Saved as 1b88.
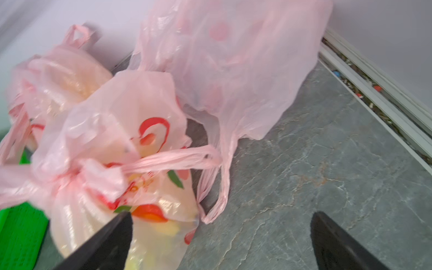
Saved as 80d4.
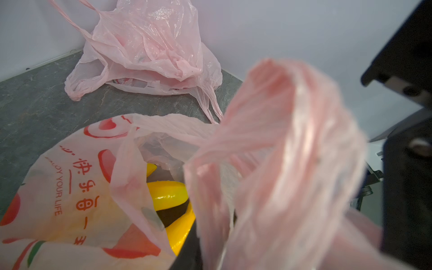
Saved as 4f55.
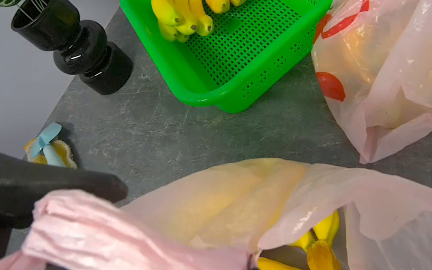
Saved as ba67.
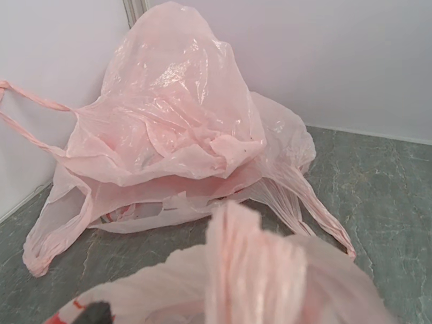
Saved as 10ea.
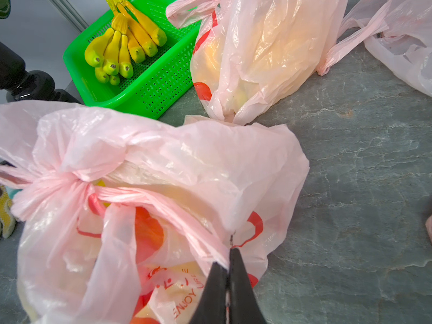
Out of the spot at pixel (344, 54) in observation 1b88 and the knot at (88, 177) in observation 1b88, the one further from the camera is the spot at pixel (344, 54) in observation 1b88.
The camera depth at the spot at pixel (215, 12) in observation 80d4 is 53 centimetres.
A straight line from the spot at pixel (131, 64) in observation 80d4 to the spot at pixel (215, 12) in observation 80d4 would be 35 centimetres long.
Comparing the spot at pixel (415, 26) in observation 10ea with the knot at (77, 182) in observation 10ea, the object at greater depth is the spot at pixel (415, 26) in observation 10ea.
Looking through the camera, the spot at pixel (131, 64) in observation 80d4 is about 37 centimetres away.
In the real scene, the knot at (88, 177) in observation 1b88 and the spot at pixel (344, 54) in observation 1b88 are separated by 37 centimetres, point to point.
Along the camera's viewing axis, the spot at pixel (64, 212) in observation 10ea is 11 centimetres out.
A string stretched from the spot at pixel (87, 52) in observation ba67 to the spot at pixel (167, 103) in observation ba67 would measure 22 centimetres.
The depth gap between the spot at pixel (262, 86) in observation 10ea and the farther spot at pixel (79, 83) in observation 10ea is 14 centimetres.
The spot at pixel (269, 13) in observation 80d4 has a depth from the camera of 47 centimetres.
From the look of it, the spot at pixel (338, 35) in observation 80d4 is 45 centimetres from the camera.
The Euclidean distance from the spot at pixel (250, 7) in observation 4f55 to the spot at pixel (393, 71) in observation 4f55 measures 33 centimetres.
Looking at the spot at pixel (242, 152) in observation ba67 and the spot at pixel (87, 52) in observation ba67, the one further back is the spot at pixel (87, 52) in observation ba67.
